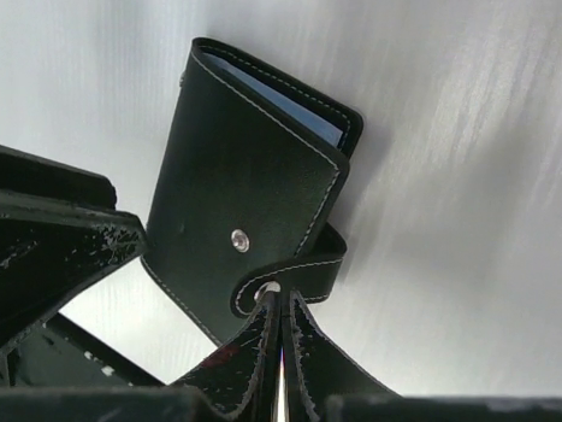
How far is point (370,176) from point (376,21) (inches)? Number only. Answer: 2.0
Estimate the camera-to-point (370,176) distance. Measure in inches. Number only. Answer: 6.5
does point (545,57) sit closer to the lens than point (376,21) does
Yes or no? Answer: yes
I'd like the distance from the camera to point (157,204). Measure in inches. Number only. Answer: 7.9
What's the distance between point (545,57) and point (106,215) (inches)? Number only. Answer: 5.4
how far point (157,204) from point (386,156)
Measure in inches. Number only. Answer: 3.9
